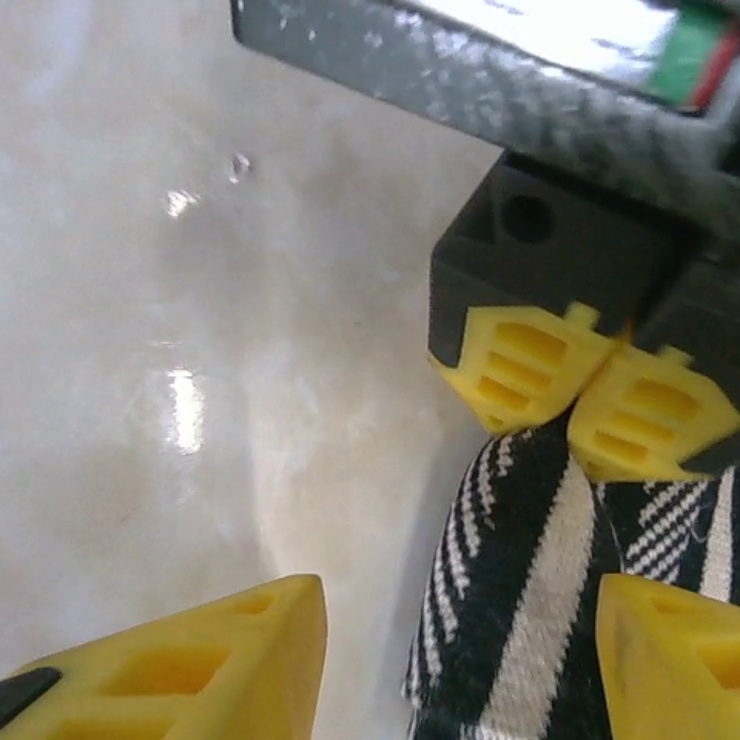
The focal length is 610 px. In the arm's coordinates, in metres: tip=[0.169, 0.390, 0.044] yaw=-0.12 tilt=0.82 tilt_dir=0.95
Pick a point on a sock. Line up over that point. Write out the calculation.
Sock: at (535, 618)
Spot straight below the gripper: (440, 601)
Gap right in the image ~ 0.012 m
Gap up in the image ~ -0.003 m
Image right, in the arm's axes = (cos(yaw), sin(yaw)) = (cos(-0.12), sin(-0.12)) = (0.993, -0.120)
Image up, in the arm's axes = (-sin(yaw), cos(yaw)) = (0.120, 0.993)
Move = gap right * image right + gap up * image up = 0.012 * (0.993, -0.120) + (-0.003) * (0.120, 0.993) = (0.012, -0.004) m
New position = tip + move = (0.169, 0.390) + (0.012, -0.004) = (0.181, 0.386) m
Length of the move = sqrt(0.012**2 + (-0.004)**2) = 0.013 m
Lined up before the move (within 0.02 m)? 0.013 < 0.02, so yes
